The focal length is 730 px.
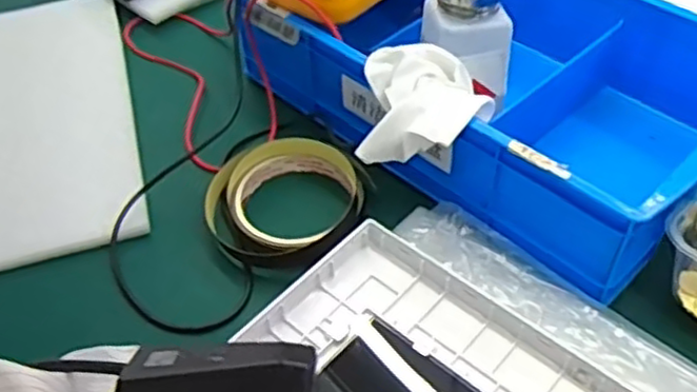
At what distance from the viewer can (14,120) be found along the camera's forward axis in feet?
1.727

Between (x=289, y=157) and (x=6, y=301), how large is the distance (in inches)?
8.08

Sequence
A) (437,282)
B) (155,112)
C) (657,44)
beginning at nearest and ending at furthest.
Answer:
(437,282), (657,44), (155,112)

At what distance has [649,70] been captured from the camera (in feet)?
1.745

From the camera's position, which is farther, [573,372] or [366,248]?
[366,248]

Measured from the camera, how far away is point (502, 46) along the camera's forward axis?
46.5 centimetres

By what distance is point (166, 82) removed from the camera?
62.0 cm

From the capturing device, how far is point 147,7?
64.5 cm

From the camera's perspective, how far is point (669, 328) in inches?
16.85

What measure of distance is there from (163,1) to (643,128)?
16.60 inches

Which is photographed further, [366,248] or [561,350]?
[366,248]

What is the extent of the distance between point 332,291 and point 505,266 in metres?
0.105

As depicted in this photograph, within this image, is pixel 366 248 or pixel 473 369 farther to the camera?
pixel 366 248

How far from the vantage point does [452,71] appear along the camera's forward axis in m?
0.445

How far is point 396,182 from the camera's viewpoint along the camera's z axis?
478 millimetres

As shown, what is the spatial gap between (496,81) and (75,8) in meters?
0.374

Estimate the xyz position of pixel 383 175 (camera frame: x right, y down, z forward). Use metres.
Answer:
(0.023, -0.013, 0.477)

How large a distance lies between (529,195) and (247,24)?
24.7 centimetres

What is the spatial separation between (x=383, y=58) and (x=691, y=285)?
22.4cm

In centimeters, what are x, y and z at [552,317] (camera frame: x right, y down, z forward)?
(11.6, 6.9, 41.5)

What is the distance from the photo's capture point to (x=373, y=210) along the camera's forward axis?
479 mm

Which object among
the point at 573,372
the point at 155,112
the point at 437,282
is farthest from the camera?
the point at 155,112

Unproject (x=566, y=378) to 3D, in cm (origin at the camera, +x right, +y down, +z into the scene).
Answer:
(11.6, 9.7, 38.7)
